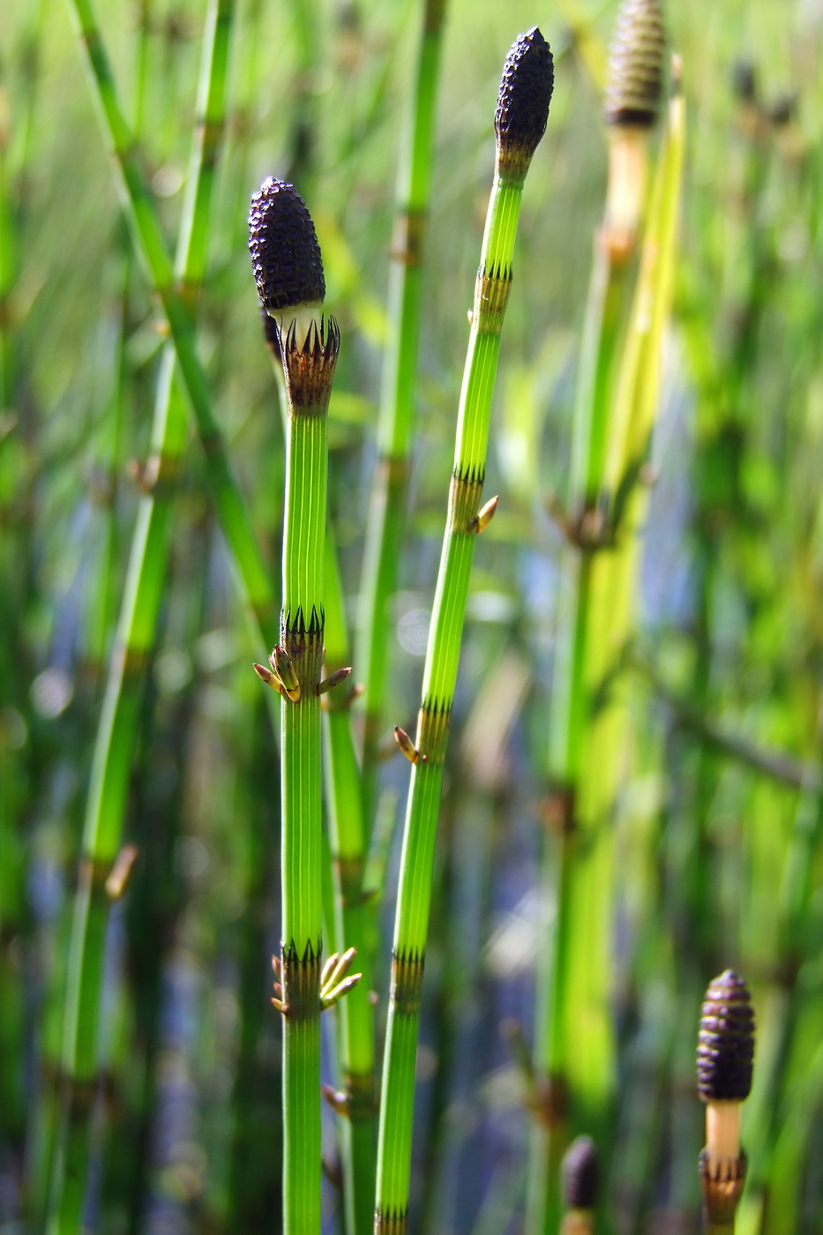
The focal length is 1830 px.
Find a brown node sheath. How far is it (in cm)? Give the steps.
Position in the image: (310, 366)
Opposite edges: (303, 414), (321, 318)
Apparent size = sqrt((321 - 303)^2 + (414 - 318)^2) = 98 px
Real size ≈ 1.2 cm
Depth = focal length * real size / apparent size = 1830 * 1.2 / 98 = 22.4 cm
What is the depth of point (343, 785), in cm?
30.6
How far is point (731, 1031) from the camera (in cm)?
26.0
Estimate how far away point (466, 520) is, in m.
0.247
